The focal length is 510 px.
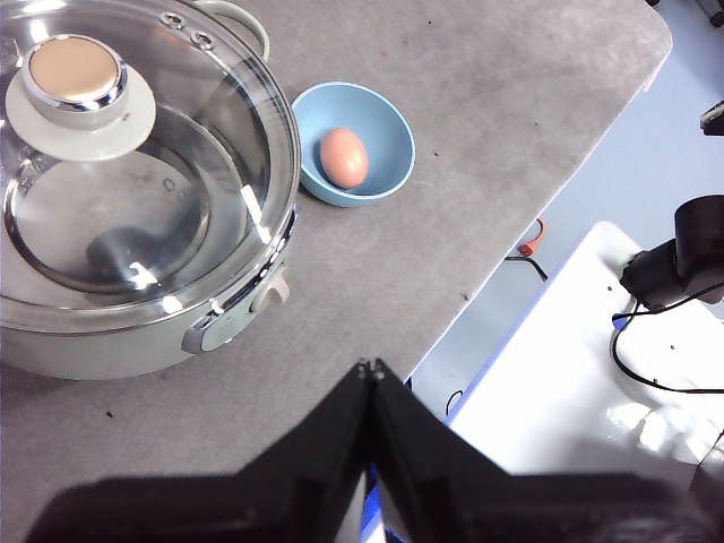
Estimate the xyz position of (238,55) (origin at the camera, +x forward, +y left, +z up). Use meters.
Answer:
(0.353, 0.091, 0.148)

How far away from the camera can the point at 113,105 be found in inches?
10.15

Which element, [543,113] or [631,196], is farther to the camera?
[631,196]

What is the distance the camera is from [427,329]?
476 mm

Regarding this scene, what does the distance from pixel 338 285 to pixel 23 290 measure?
0.24 meters

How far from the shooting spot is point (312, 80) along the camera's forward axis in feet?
1.76

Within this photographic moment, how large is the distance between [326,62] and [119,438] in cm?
40.9

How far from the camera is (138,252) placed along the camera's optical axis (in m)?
0.38

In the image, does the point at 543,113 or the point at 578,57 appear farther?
the point at 578,57

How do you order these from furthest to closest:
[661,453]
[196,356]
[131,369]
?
[661,453]
[196,356]
[131,369]

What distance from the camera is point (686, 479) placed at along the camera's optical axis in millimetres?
499

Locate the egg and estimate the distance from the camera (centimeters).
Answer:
(345,157), 46.9 centimeters

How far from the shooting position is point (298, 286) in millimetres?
452

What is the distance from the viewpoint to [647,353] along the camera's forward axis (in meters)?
0.54

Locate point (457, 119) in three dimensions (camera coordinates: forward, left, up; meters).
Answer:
(0.580, -0.098, 0.173)

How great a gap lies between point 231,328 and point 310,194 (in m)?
0.18

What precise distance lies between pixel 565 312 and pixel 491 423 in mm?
145

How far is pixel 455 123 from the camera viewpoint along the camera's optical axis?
57.6cm
